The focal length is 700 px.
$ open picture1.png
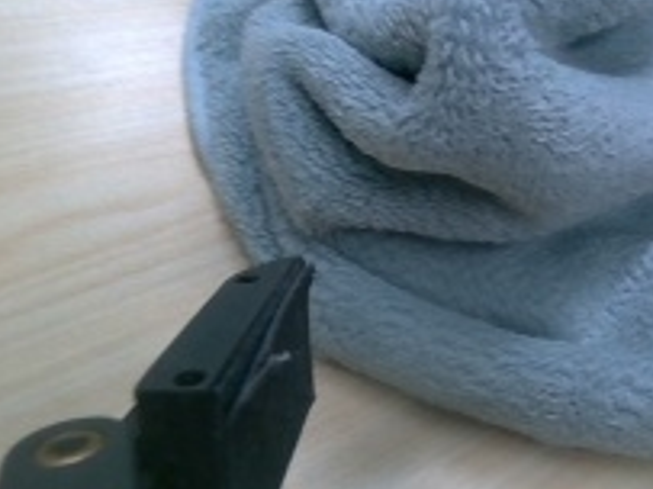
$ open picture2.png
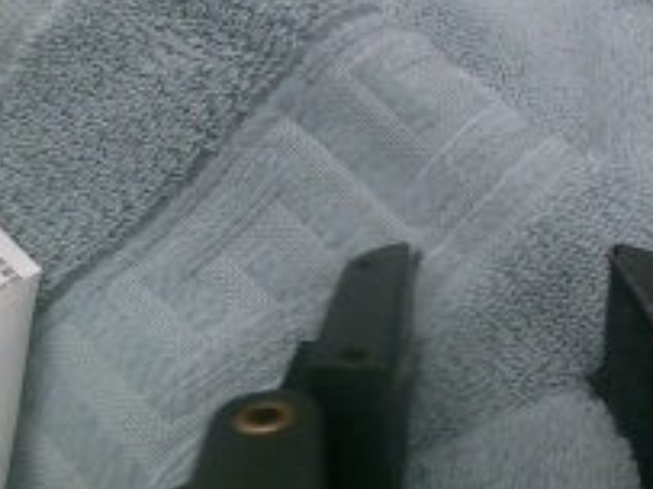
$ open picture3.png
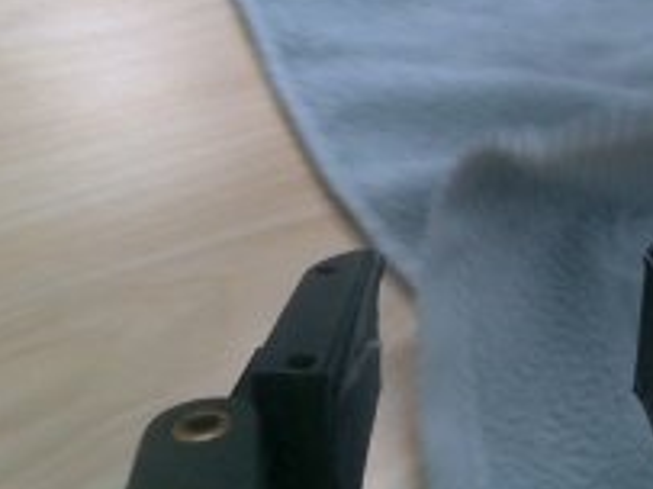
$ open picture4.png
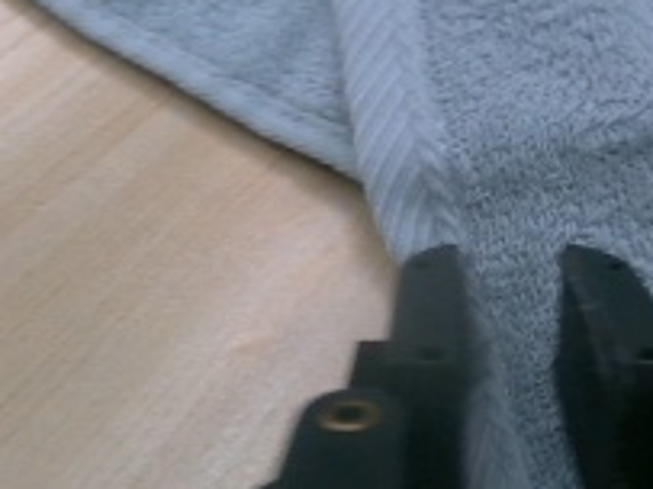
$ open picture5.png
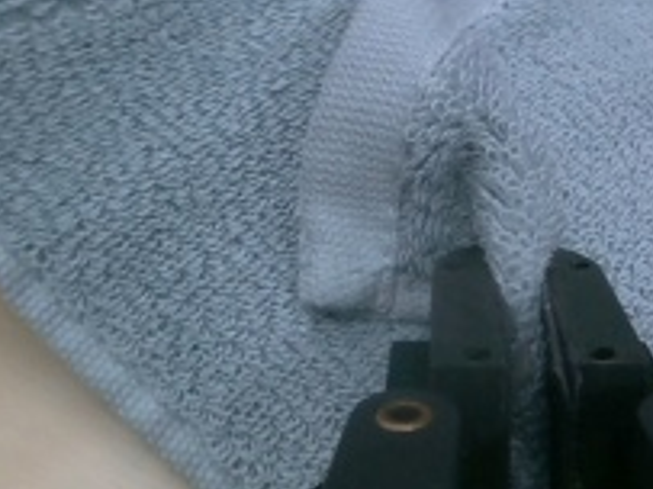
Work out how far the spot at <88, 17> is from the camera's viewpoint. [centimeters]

12.2 cm

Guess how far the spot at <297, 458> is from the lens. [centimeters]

9.5 cm

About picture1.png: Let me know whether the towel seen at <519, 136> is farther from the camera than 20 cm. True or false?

False

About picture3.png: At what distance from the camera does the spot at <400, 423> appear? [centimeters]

16.9 cm

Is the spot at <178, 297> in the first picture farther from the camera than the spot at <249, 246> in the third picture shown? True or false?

False

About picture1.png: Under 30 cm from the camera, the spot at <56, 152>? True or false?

True

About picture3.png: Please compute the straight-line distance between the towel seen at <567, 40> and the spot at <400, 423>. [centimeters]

20.3 cm

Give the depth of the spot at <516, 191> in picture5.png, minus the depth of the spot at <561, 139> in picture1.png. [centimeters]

-3.8 cm

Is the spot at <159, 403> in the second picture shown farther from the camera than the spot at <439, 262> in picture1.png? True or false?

False

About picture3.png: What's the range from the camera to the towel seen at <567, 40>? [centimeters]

29.4 cm

